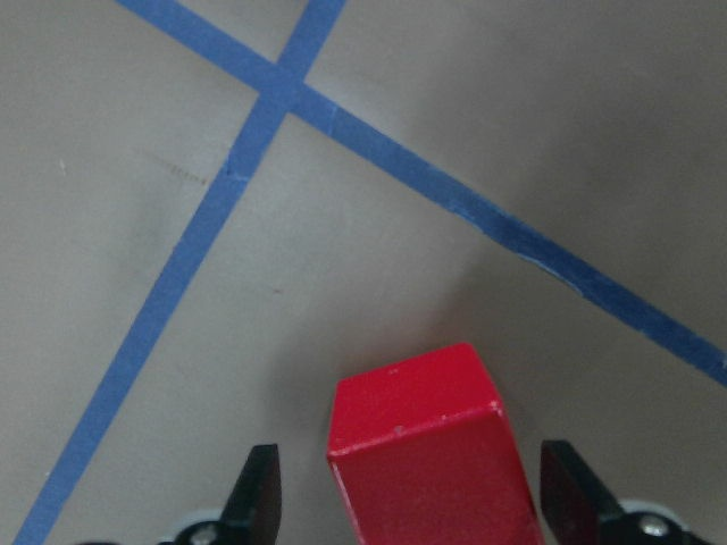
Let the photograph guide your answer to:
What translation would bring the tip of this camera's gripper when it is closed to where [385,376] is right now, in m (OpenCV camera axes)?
(-0.006, -0.024, 0.015)

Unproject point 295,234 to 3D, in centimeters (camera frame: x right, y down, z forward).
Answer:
(-2.4, -1.3, 17.6)

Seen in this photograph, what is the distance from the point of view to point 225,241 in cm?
17.7

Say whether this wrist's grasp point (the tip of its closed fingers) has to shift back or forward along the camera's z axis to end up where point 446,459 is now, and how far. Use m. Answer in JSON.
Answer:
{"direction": "back", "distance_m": 0.022}

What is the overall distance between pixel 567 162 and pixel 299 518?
6.27 inches

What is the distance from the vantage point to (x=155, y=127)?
16.9cm

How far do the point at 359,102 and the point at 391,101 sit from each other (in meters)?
0.010

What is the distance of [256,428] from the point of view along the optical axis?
0.626 feet

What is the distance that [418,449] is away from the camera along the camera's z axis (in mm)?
138

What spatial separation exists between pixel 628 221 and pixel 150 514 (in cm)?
20.2

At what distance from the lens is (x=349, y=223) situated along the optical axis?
0.175 m

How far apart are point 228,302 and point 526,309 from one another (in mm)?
102

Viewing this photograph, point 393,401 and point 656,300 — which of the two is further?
point 656,300

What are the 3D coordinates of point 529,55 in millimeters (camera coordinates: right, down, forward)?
(51, -69, 164)

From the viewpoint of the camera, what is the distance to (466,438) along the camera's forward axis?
138 millimetres

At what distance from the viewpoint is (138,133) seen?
0.557 feet

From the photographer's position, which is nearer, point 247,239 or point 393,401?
point 393,401

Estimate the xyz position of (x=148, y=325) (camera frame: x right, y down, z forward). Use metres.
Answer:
(-0.076, 0.018, 0.183)

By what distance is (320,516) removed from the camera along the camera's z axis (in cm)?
19.8

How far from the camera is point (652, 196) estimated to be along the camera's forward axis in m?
0.173

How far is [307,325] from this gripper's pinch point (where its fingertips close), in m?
0.056

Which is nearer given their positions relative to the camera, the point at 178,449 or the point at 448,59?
the point at 448,59

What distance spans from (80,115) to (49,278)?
56 millimetres

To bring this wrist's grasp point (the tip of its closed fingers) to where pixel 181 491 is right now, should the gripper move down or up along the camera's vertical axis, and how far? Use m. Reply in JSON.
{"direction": "down", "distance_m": 0.023}

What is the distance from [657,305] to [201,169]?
0.160m
